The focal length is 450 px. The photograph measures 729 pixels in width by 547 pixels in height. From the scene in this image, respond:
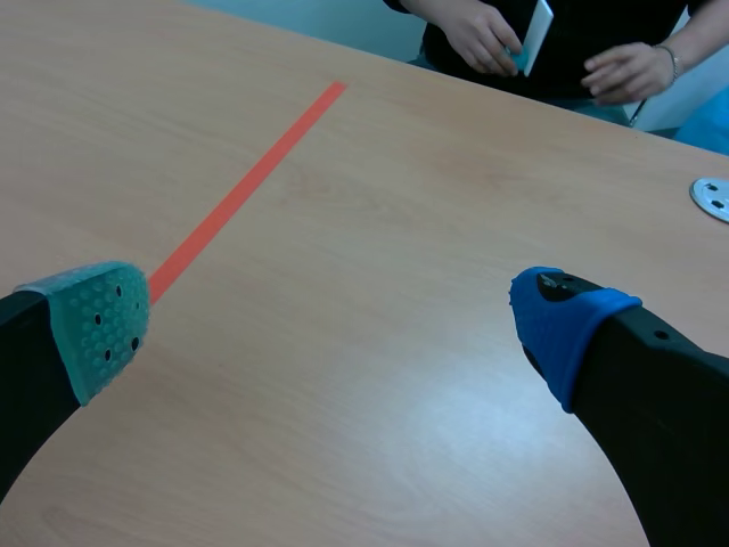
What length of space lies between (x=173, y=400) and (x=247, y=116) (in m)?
0.343

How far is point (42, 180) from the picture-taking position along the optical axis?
430mm

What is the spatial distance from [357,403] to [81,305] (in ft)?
0.839

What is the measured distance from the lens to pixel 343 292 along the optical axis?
1.249ft

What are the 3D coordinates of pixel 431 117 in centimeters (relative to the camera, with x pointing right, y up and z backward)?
(7.4, 19.0, -55.1)

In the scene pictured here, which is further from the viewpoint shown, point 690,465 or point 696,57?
point 696,57

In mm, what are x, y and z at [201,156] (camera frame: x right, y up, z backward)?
(-181, 121, -470)

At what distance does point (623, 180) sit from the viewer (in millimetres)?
510

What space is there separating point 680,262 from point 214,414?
450 millimetres

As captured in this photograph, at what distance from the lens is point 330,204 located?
0.443 meters

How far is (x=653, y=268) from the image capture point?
430 millimetres

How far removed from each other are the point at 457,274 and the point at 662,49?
21.32 inches

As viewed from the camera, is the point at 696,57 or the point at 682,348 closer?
the point at 682,348

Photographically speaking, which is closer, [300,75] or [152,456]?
[152,456]

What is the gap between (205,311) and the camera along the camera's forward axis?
357mm

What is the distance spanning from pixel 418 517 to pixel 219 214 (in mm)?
307

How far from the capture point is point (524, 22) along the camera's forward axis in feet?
2.320

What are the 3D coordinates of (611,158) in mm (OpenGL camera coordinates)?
(290, 136, -534)

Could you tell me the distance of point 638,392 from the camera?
0.244 feet

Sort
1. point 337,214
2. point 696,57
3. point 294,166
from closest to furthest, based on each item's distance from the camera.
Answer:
point 337,214 < point 294,166 < point 696,57

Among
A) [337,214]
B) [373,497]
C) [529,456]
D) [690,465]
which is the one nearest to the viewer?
[690,465]

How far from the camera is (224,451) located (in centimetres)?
29.4

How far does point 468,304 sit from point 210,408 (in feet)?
0.723
